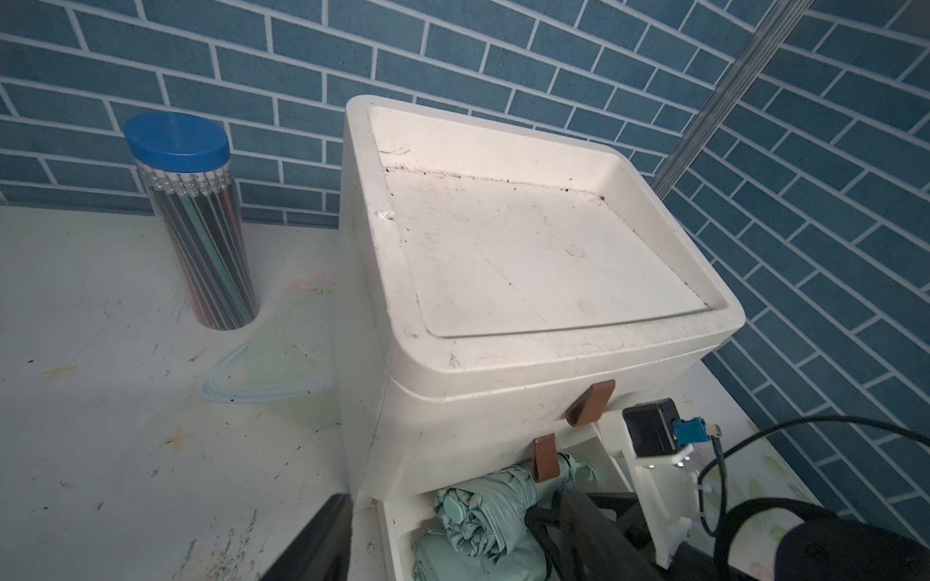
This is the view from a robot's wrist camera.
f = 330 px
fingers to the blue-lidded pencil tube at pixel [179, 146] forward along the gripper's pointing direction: 223 mm
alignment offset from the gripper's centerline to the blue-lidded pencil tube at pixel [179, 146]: left by 217 mm, up by 81 mm
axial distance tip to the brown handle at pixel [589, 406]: 100 mm
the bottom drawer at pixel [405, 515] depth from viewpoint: 312 mm
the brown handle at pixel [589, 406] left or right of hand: right
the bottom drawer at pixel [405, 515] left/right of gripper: left
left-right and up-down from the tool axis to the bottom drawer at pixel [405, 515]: left by 47 mm, down by 215 mm
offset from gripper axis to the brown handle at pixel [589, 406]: right by 87 mm, down by 59 mm
